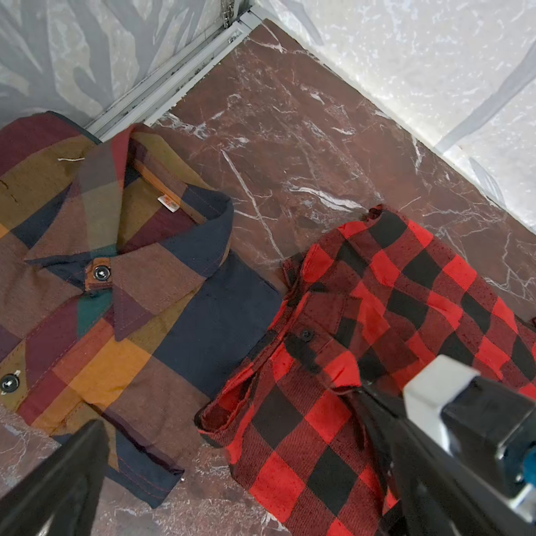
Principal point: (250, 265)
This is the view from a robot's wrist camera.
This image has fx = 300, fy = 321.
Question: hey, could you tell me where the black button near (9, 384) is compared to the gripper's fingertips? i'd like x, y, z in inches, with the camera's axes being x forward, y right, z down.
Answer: (5.0, -6.9, 1.2)

